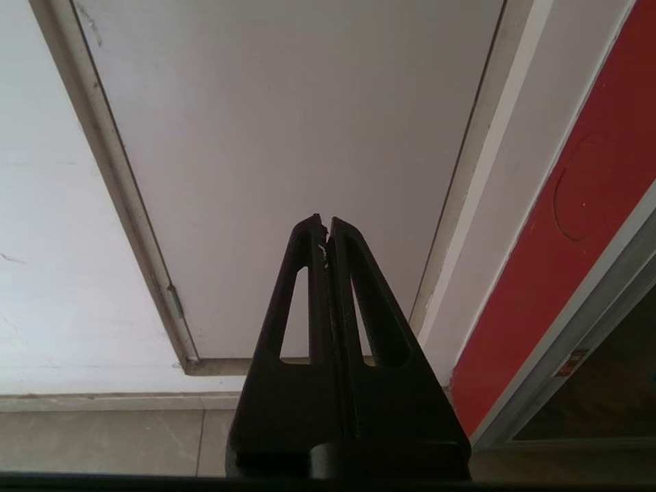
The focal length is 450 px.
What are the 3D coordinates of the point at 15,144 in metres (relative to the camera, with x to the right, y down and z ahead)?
(-0.439, -0.143, 0.586)

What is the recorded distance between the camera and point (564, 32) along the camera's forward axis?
0.545 m

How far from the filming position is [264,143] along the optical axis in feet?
2.139

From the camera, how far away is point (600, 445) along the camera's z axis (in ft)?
3.430

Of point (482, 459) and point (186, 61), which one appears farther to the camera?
point (482, 459)

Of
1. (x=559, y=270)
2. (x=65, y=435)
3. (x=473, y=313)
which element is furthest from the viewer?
(x=65, y=435)

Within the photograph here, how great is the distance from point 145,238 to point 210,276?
0.494 feet

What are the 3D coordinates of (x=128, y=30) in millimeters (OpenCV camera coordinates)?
(-241, -261, 517)

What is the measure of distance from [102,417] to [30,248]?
657 millimetres

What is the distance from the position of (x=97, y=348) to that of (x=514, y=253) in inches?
35.56

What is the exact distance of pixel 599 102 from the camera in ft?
1.903

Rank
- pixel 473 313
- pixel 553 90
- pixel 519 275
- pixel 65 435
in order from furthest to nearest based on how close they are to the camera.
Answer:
pixel 65 435, pixel 473 313, pixel 519 275, pixel 553 90

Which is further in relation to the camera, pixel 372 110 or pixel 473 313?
pixel 473 313

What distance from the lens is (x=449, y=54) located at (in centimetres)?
58.1

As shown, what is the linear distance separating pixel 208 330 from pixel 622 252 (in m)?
0.791

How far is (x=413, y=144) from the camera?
0.677 meters

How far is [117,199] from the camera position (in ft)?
2.236

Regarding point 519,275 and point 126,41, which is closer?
point 126,41

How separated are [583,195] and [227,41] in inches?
19.64

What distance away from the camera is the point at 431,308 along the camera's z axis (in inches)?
38.12

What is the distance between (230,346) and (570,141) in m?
0.803

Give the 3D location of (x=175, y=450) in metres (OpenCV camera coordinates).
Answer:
(-0.402, 0.539, 1.136)

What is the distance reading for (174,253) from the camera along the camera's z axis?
2.656ft
